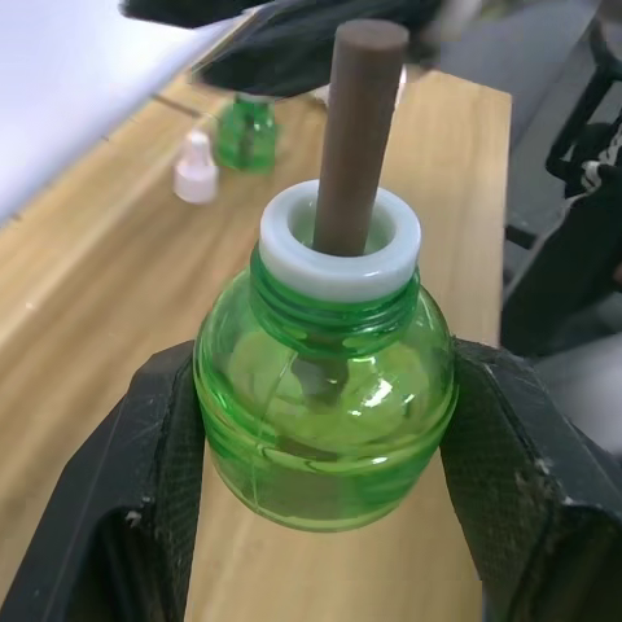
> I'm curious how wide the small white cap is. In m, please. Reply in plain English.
Somewhere near 0.025 m.
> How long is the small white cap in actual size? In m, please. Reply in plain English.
Around 0.046 m long.
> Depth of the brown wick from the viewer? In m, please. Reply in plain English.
It's about 0.059 m away.
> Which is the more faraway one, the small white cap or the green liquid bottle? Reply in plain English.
The small white cap is the more distant one.
